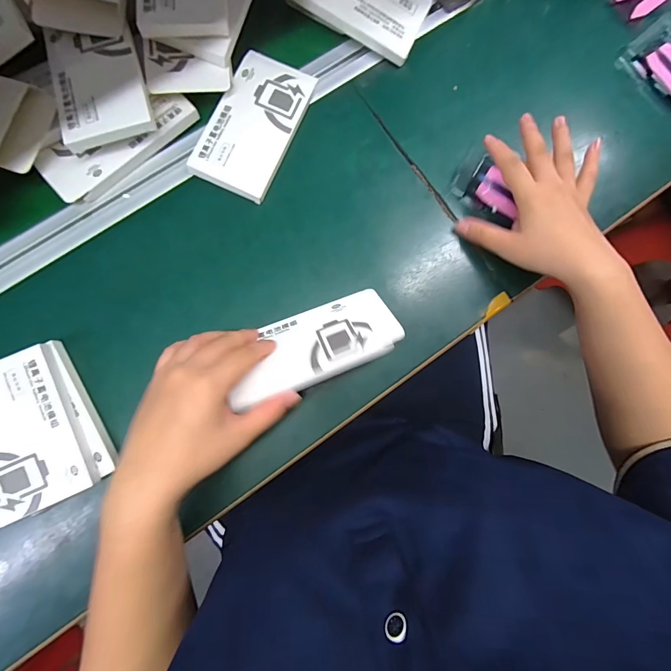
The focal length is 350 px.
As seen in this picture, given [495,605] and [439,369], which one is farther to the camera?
[439,369]

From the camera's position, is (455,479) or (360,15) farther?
(360,15)

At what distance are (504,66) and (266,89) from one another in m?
0.270

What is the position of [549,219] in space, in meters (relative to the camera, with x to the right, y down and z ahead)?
(0.196, -0.106, 0.318)

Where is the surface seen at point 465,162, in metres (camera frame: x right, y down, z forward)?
(0.140, -0.186, 0.375)

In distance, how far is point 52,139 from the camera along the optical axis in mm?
336

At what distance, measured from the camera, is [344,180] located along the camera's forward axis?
372 mm

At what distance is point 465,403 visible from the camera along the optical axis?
49.1 centimetres

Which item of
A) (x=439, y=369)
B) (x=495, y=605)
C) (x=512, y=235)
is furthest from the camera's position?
(x=439, y=369)

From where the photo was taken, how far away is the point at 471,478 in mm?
240

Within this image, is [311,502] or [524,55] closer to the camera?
[311,502]

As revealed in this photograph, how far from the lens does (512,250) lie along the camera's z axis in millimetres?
338

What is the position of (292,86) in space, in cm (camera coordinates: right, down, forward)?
(-4.5, -26.1, 36.5)

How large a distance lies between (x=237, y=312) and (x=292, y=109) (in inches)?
8.64

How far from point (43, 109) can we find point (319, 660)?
0.484 meters

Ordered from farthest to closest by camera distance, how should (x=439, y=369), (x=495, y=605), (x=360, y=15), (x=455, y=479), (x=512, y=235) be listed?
(x=439, y=369) > (x=360, y=15) > (x=512, y=235) > (x=455, y=479) > (x=495, y=605)

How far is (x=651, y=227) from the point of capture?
80.3 cm

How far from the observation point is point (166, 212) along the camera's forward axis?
36.1 centimetres

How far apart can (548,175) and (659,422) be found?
0.240m

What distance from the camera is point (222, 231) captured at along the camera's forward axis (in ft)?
1.166

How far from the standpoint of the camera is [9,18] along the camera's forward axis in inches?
12.40

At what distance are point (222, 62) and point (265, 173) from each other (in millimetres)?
111

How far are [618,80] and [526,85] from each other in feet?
0.368
